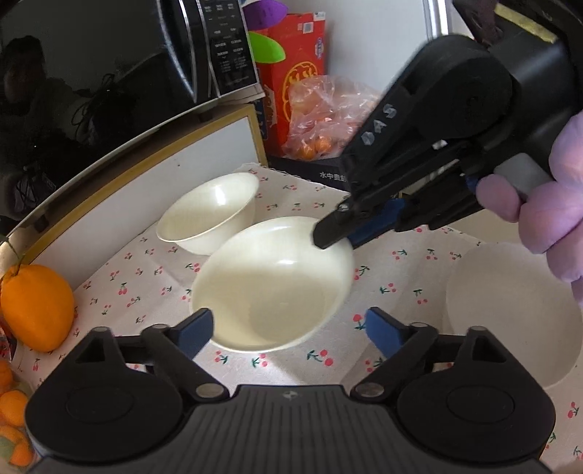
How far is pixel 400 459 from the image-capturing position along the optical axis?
0.04 metres

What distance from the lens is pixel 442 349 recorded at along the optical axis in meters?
0.08

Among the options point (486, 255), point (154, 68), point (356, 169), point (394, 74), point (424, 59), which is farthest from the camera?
point (394, 74)

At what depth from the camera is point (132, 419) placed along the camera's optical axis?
4.3cm

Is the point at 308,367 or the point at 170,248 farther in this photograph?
the point at 170,248

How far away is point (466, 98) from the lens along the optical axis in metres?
0.07

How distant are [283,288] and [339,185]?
0.43 metres

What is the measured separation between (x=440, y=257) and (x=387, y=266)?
0.170 ft

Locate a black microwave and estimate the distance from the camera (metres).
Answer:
(109,66), 0.197 metres

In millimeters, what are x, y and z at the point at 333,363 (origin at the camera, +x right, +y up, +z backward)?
(30, -79, -170)

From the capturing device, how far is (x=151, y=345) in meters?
0.08

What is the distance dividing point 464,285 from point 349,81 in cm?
57.8

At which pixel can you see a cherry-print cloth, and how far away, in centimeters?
[397,277], 21.1 centimeters

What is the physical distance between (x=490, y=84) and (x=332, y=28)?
2.402 ft

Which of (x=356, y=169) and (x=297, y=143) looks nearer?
(x=356, y=169)

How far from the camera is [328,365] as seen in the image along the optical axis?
169 millimetres

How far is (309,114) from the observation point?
562mm

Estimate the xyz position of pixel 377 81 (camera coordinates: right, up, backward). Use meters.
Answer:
(0.236, 0.441, -0.596)

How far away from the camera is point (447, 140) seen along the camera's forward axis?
92mm

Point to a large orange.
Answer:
[36, 306]
